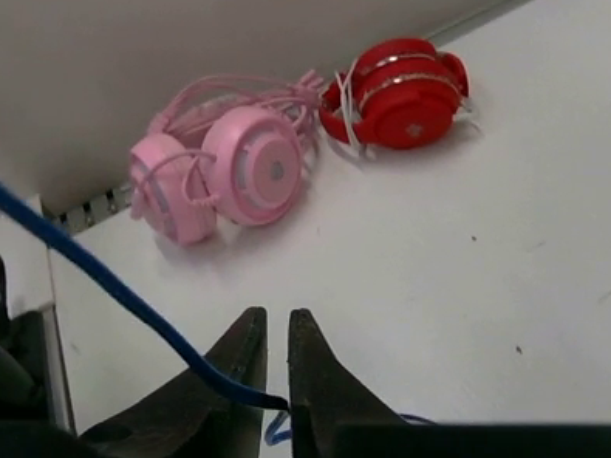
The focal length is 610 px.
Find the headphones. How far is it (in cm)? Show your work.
Location: (226, 157)
Edges: (131, 163), (304, 155)
Size in pixels = √((304 - 131)² + (163 - 155)²) = 173 px
True size ≈ 15.3 cm
Depth = focal length · true size / size in pixels = 610 · 15.3 / 173 = 53.9 cm
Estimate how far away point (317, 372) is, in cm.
10.0
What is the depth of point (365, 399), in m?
0.090
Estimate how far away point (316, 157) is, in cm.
61.3
